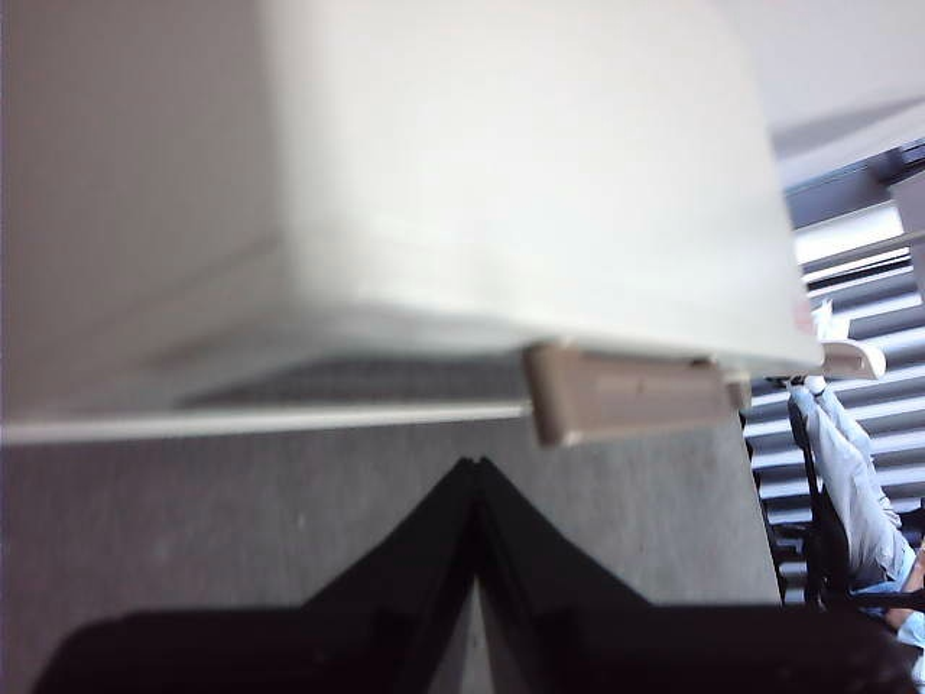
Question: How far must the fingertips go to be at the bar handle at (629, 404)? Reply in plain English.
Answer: Estimated at 8.4 cm.

